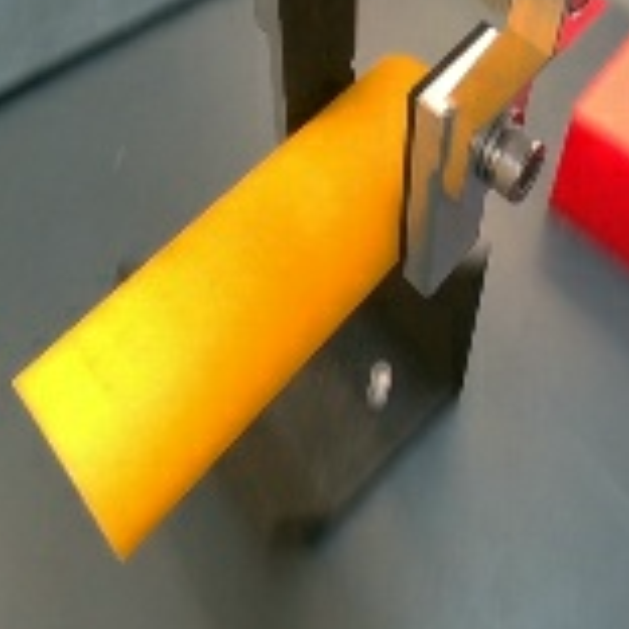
Give me the depth of the surface at (x=473, y=316). Give it in mm. No need to be exact. Write numbers in words.
two hundred fifty-one millimetres
Is the surface at (x=143, y=203) farther from the camera than the surface at (x=18, y=554), or is it the other way around?
the surface at (x=143, y=203)
How distant is the surface at (x=401, y=70) from the surface at (x=360, y=151)? Give it in mm. No need to be exact. Write numbers in words.
twenty-seven millimetres
Does the surface at (x=360, y=151) appear closer to the camera than the surface at (x=252, y=66) in this picture? Yes or no?
yes
